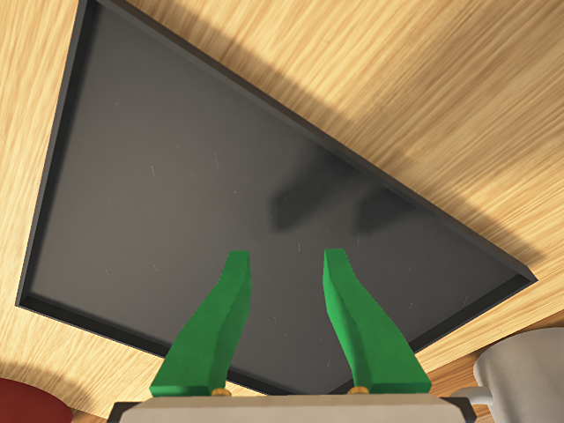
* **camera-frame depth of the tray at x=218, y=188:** 0.145 metres
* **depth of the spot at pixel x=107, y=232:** 0.164 metres
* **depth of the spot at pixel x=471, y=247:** 0.158 metres
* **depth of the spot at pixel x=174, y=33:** 0.112 metres
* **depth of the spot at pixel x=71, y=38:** 0.106 metres
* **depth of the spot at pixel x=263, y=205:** 0.150 metres
